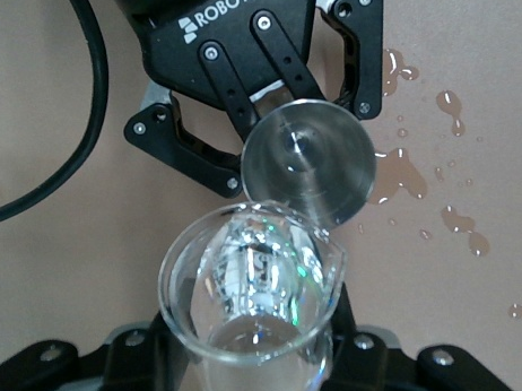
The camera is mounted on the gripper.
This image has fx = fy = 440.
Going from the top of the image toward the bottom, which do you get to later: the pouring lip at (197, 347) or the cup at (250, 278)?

The pouring lip.

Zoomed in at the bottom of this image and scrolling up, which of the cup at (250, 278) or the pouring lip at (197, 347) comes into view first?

The pouring lip.

